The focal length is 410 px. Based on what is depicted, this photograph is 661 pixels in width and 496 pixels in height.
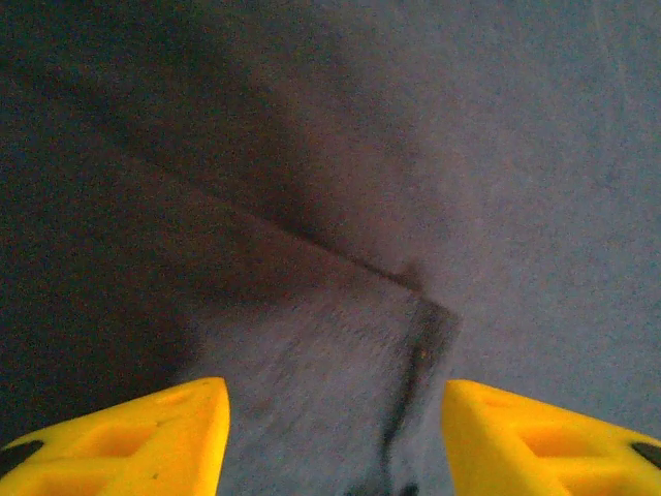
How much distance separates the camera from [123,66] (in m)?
0.098

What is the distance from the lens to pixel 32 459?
60mm

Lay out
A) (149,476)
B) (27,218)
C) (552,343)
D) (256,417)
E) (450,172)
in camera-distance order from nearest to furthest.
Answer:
(149,476), (27,218), (256,417), (450,172), (552,343)

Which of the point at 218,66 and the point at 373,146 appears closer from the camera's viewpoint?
the point at 218,66

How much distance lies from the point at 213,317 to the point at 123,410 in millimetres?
39

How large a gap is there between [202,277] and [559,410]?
87mm

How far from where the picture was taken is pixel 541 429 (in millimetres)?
70

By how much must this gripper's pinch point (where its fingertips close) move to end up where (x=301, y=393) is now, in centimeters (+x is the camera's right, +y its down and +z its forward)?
(-1.0, 0.9, 3.1)

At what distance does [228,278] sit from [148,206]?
0.092 ft

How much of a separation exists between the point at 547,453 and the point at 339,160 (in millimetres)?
90

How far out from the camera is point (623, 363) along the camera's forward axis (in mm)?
203

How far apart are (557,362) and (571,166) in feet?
0.281

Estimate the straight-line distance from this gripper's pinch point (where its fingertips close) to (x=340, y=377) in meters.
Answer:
0.038

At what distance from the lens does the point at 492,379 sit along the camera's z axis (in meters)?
0.162

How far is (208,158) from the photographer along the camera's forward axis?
4.25 inches

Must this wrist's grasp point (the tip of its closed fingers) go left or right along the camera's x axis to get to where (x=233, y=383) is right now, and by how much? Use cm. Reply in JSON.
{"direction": "left", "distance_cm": 2.8}

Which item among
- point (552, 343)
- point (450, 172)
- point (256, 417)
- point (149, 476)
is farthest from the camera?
point (552, 343)

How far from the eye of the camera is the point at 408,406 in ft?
0.471

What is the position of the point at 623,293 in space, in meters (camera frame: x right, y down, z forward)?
(0.145, 0.021, 0.199)

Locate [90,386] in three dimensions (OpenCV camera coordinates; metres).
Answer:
(-0.058, 0.033, 0.099)

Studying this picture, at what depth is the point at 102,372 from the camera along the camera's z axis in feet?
0.328

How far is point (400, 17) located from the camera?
13.1 cm

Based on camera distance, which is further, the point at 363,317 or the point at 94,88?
the point at 363,317

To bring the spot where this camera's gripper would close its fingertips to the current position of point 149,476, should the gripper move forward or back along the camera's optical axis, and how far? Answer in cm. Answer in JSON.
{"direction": "back", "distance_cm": 3.7}

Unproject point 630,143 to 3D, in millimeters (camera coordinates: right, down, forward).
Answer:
(143, -51, 192)

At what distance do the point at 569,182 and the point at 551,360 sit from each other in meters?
0.078
